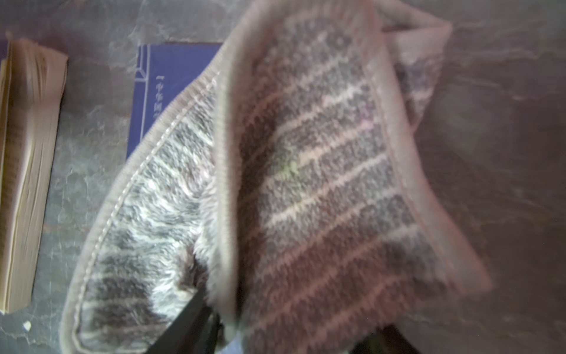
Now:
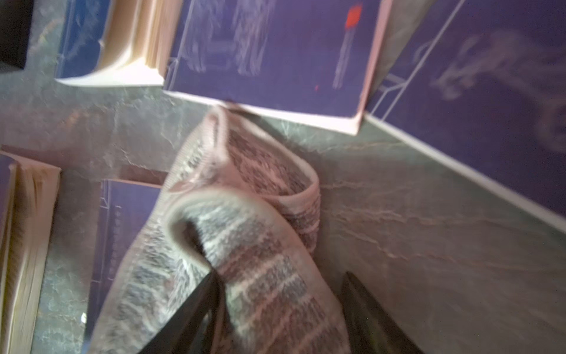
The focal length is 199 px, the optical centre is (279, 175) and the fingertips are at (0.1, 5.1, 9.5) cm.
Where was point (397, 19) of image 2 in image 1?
out of view
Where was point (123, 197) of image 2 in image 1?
[167, 64]
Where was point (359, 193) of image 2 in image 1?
[479, 34]
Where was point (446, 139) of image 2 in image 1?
out of view
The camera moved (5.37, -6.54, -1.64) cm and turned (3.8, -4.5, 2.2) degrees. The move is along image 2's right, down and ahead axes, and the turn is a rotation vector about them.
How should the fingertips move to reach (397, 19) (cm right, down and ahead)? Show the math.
In image 1: out of view, so can't triangulate
Depth by eye ≈ 10.0 cm
Right of the camera ≈ 6.0 cm
Down from the camera ≈ -7.3 cm
Offset = (right, down, depth) − fingertips = (6.0, -7.3, 10.0) − (0.1, 5.1, 9.5) = (5.9, -12.4, 0.5) cm
Would the fingertips close on that exact spot? no
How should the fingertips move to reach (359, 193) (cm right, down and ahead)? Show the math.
In image 1: (479, 34)
Lens distortion: small
Corrected for the turn = (479, 34) rotated by (-3.8, 4.5, -2.2) degrees = (497, 34)
Shift in y = 34 − 193 = -159 px
Pixels from centre = 34 − 175 = -141 px
Depth = (focal length × move down − pixels from centre × move ahead) ÷ shift = (199 × (-6.54) − (-141) × (-1.64)) ÷ (-159) = (-1301.46 − 231.24) ÷ (-159) = -1532.7 ÷ (-159) = 9.6 cm
Right of the camera = (x − centre x) × depth ÷ focal length = (359 − 279) × 9.6 ÷ 199 = 3.9 cm
Down from the camera = (y − centre y) × depth ÷ focal length = (193 − 175) × 9.6 ÷ 199 = 0.9 cm
Offset = (right, down, depth) − fingertips = (3.9, 0.9, 9.6) − (0.1, 5.1, 9.5) = (3.8, -4.2, 0.1) cm
Would the fingertips close on that exact spot? no
